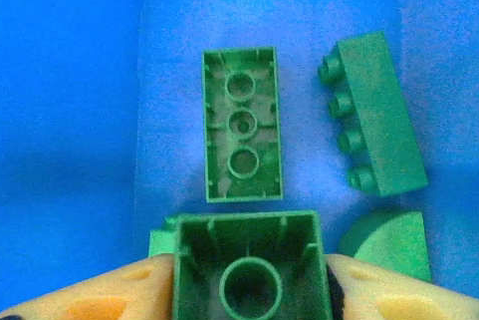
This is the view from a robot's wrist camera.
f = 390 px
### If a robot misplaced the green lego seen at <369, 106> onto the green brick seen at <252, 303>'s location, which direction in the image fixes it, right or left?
Right

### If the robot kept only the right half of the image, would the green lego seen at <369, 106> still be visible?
Yes

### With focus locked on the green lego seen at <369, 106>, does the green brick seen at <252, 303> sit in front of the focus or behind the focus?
In front of the focus

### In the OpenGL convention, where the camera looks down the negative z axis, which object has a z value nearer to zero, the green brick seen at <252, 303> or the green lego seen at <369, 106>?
The green brick

